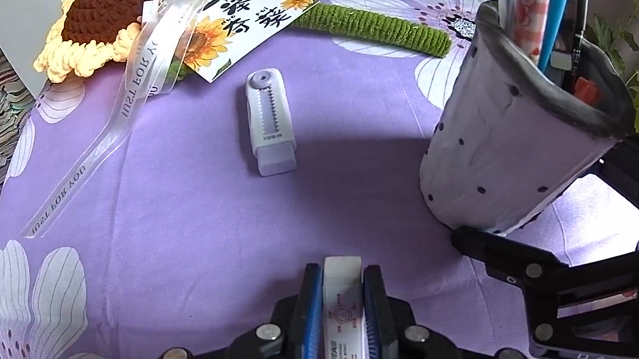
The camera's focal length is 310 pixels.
To guide a person at the camera from the card at (245, 20) to the white eraser at (342, 319), do I say go right or left? Right
A person stands across from the camera looking straight at it. To that person, is the card at (245, 20) on the left or right side of the white eraser at (342, 319)? Right
Is `depth(the card at (245, 20)) - depth(the white eraser at (342, 319))` negative or positive? Positive
